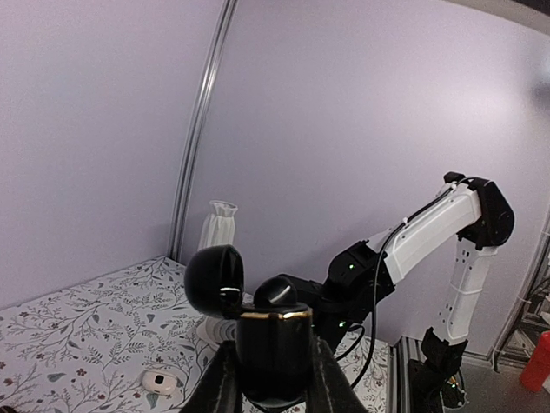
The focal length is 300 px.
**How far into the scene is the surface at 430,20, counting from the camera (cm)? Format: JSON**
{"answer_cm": 59.8}

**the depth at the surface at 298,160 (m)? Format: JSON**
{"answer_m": 0.763}

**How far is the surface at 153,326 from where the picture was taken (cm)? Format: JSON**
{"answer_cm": 53.6}

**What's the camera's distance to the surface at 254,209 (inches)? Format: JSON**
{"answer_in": 32.3}

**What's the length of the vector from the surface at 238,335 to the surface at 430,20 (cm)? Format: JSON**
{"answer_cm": 84.9}

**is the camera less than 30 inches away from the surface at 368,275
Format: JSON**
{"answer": true}

